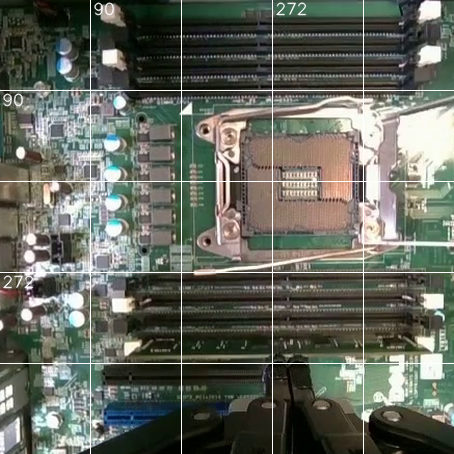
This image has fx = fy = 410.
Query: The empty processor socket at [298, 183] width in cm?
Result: 5.6
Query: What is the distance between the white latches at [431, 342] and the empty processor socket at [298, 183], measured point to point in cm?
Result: 10.0
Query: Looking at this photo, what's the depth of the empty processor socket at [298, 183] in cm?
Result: 20.6
